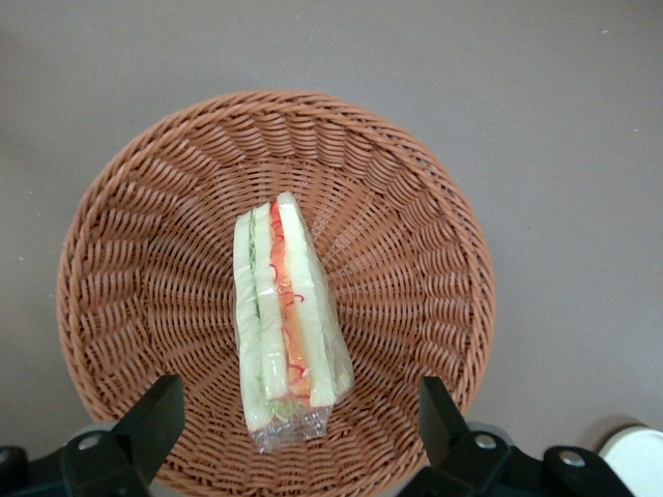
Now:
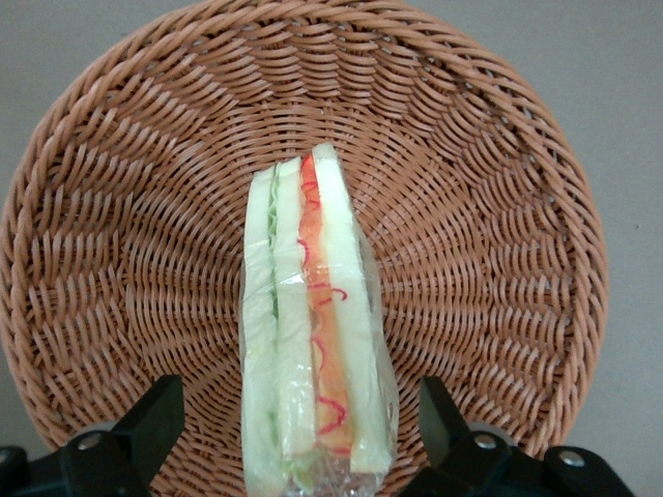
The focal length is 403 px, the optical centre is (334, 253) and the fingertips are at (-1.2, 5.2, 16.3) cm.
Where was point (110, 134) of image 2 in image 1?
[131, 199]
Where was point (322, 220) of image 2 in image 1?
[285, 248]
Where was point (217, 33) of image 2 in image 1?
[202, 126]
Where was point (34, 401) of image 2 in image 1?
[90, 398]
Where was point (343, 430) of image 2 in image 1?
[304, 381]
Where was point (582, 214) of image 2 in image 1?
[469, 228]
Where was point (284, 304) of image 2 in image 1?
[263, 308]
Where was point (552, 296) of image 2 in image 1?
[459, 287]
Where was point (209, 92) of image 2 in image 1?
[199, 162]
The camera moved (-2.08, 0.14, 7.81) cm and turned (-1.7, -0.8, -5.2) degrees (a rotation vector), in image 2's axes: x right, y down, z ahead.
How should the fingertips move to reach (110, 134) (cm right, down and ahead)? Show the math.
In image 1: (131, 199)
Lens distortion: small
Without the rotation = (131, 199) rotated by (1.7, 0.8, 5.2) degrees = (143, 169)
Parallax in y = 169 - 134 = 35 px
Pixels from centre = 169 - 253 = -84 px
Depth = (focal length * move down - pixels from centre * move ahead) / parallax = (403 * 0.14 - (-84) * 7.81) / 35 = (56.42 - (-656.04)) / 35 = 712.46 / 35 = 20.4 cm
Right of the camera: about -11.5 cm
Down from the camera: about -6.1 cm
From the fingertips = (right, down, depth) - fingertips = (-11.5, -6.1, 20.4) - (-1.2, 5.2, 16.3) = (-10.3, -11.3, 4.1) cm
Is that point where the fingertips would close? no
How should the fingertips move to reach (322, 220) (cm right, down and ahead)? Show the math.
In image 1: (285, 248)
Lens distortion: small
Without the rotation = (285, 248) rotated by (1.7, 0.8, 5.2) degrees = (292, 232)
Parallax in x = 292 - 322 = -30 px
Pixels from centre = 292 - 334 = -42 px
Depth = (focal length * move right - pixels from centre * move ahead) / parallax = (403 * (-2.08) - (-42) * 7.81) / (-30) = (-838.24 - (-328.02)) / (-30) = -510.22 / (-30) = 17.0 cm
Right of the camera = (x - centre x) * depth / focal length = (322 - 334) * 17.0 / 403 = -0.5 cm
Down from the camera = (y - centre y) * depth / focal length = (220 - 253) * 17.0 / 403 = -1.4 cm
From the fingertips = (right, down, depth) - fingertips = (-0.5, -1.4, 17.0) - (-1.2, 5.2, 16.3) = (0.7, -6.6, 0.7) cm
Is that point where the fingertips would close? no
